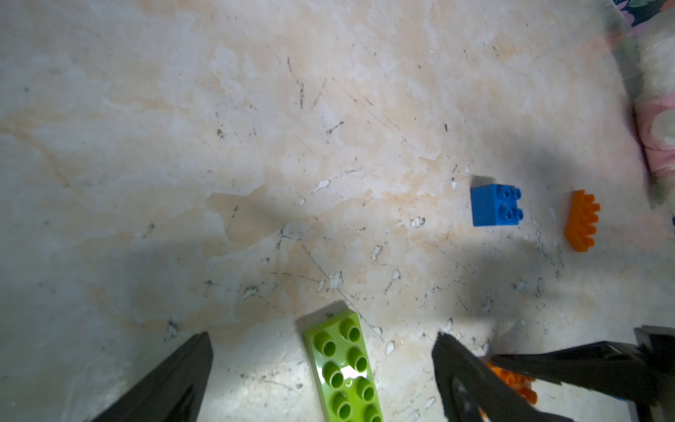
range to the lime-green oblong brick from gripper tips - 2 inches
